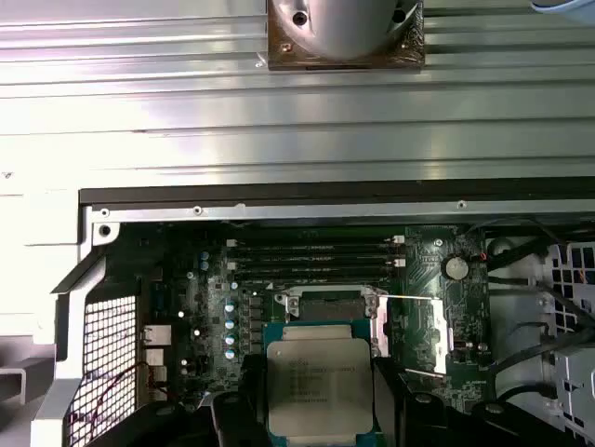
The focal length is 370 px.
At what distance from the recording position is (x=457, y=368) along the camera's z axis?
0.33 metres

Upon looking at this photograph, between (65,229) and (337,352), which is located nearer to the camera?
(337,352)

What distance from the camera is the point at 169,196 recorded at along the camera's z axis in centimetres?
19.3

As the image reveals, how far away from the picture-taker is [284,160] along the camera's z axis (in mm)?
372

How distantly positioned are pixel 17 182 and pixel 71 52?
0.487 feet

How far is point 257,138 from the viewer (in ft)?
1.23

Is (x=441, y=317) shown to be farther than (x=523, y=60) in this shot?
No

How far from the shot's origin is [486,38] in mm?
376

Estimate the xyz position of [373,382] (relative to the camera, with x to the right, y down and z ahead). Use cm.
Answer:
(3.0, 6.1, 14.6)

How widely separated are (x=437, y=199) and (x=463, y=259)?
0.551 ft

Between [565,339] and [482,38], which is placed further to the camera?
[482,38]

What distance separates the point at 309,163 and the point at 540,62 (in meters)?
0.26

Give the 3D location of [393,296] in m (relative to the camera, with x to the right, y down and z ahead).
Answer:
(0.086, 0.061, 0.329)

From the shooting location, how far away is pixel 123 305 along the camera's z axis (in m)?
0.28

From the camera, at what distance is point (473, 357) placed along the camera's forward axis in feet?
1.07

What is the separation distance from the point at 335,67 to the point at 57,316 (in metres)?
0.32

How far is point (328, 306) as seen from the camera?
0.33 meters

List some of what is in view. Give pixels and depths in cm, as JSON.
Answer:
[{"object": "chip", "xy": [321, 387], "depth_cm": 14.7}, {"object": "green board", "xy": [438, 327], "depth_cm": 28.4}, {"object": "thin lever", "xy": [409, 298], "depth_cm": 33.3}]
